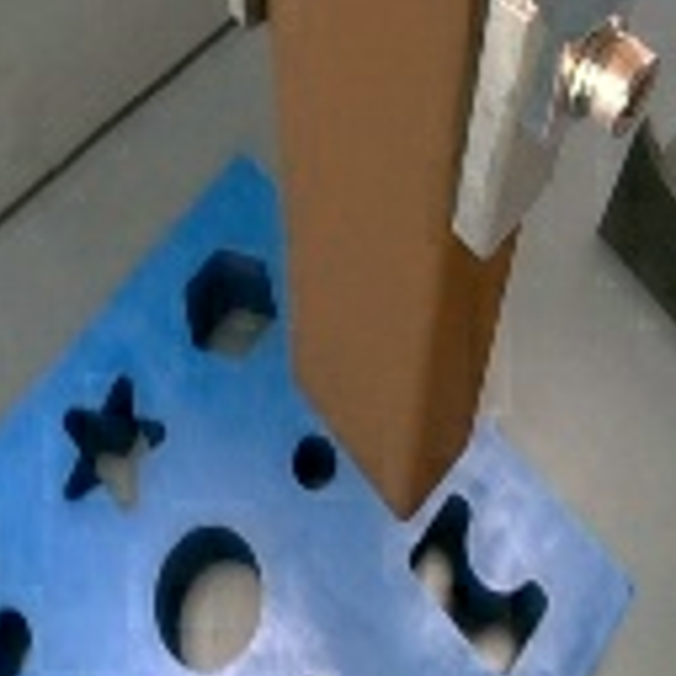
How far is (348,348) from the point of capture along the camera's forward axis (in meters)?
0.20

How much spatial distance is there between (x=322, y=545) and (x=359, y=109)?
22.0 centimetres

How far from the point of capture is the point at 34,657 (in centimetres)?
33.2

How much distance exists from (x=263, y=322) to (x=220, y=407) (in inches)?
2.71

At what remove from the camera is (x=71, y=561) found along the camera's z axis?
343 mm

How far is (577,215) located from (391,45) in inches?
13.38

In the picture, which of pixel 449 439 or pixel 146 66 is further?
pixel 146 66

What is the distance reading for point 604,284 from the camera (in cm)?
43.2

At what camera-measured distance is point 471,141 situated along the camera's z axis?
125 millimetres

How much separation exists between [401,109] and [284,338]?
24.1cm

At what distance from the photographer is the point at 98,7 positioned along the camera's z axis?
444 mm

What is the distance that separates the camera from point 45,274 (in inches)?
17.28

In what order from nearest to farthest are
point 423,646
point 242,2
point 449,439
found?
1. point 242,2
2. point 449,439
3. point 423,646

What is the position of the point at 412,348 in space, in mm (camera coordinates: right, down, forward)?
(15, 1, 175)

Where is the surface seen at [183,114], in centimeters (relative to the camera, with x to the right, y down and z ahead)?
(-8.8, -9.6, 46.8)

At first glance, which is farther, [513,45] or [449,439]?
[449,439]

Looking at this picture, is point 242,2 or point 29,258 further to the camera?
point 29,258

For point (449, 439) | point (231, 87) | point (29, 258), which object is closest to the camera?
point (449, 439)

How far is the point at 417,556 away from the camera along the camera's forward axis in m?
0.37

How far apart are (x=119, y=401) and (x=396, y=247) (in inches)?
9.79

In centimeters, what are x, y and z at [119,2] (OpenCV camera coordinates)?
(-12.1, -13.9, 44.9)

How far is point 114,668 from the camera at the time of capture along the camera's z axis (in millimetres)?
331

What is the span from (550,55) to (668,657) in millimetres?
324
